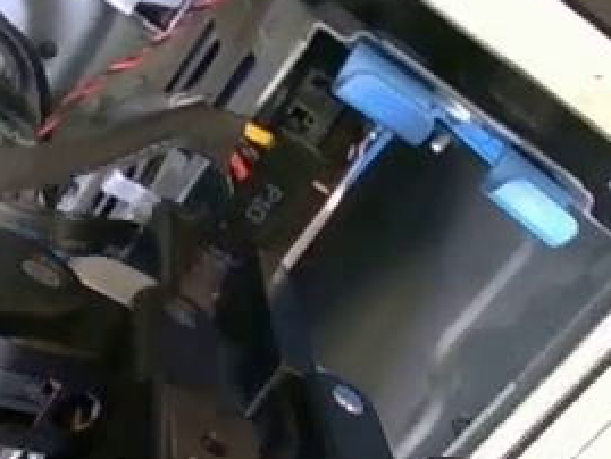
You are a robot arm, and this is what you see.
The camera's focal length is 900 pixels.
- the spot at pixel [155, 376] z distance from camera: 100mm
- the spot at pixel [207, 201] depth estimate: 156mm
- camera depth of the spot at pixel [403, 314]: 223mm
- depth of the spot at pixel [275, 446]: 115mm
